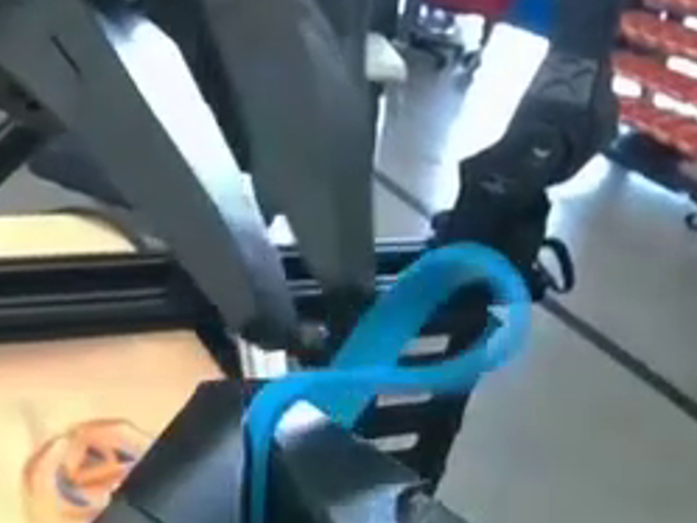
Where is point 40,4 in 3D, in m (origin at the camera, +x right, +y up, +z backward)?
(-0.042, 0.036, -0.120)

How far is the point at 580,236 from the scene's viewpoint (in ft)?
10.629

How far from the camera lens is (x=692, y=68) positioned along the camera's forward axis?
368.2 centimetres

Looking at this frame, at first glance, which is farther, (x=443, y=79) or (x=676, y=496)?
(x=443, y=79)

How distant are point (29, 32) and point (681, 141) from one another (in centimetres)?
371.9

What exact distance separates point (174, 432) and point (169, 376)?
1.433ft

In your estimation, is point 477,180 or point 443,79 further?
point 443,79

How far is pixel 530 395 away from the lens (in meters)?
2.195

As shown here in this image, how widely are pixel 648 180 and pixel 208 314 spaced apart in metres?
3.564

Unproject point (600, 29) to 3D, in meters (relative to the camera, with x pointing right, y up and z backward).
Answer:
(0.166, 0.159, -0.670)

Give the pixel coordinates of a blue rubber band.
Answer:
(421, 328)

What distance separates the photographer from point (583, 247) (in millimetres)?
3160

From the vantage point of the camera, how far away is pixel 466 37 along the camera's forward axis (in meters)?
4.307

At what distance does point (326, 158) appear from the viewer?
11.1 cm

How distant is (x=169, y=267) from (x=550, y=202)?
0.906 feet

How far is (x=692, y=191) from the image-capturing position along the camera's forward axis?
349.8cm

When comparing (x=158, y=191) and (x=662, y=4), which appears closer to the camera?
(x=158, y=191)

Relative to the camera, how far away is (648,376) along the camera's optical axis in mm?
2409
